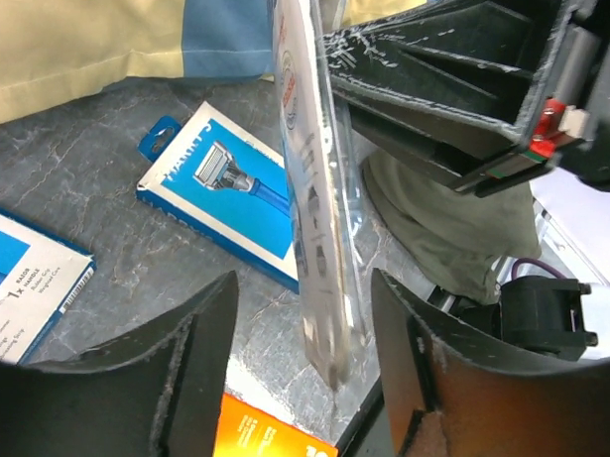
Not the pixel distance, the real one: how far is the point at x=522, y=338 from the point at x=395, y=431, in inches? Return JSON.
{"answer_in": 12.2}
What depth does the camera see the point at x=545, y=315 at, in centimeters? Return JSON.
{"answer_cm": 35.5}
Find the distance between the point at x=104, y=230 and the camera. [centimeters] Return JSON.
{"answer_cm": 34.6}
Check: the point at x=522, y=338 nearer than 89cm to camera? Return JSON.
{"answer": true}
